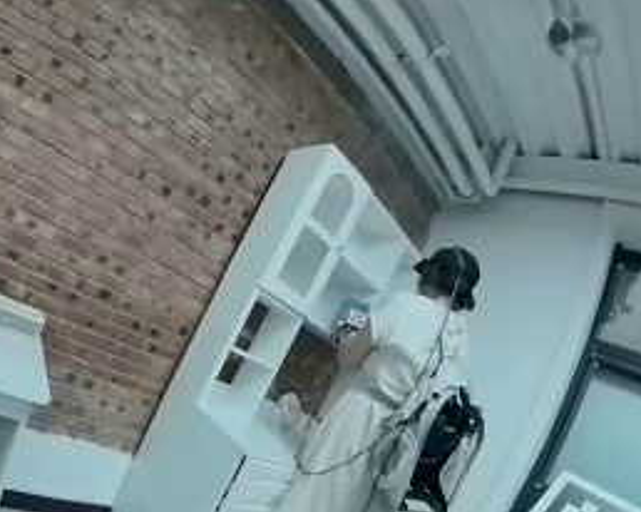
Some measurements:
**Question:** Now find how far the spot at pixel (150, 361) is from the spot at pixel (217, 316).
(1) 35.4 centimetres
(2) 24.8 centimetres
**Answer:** 1

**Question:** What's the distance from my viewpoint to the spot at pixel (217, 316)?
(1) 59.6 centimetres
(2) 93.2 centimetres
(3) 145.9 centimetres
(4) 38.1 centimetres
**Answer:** 3

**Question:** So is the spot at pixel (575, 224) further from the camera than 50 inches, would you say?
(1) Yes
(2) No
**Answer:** 1

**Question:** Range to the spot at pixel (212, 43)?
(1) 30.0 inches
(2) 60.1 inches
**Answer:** 2

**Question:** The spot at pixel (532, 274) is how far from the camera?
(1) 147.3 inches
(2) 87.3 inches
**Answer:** 2

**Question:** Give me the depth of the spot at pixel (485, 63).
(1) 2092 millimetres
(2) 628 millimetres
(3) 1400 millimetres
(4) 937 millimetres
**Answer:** 1

